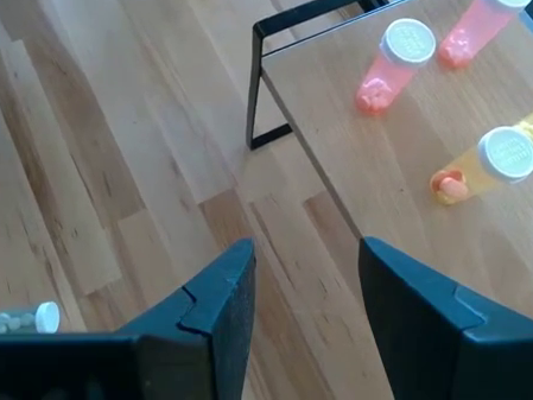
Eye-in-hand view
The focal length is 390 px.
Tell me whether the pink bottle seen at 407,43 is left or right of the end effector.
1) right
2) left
1
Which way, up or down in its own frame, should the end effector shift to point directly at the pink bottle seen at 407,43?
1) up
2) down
1
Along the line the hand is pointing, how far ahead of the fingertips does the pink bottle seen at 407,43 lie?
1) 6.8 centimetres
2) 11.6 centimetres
2
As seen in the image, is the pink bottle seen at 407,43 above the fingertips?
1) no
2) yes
2
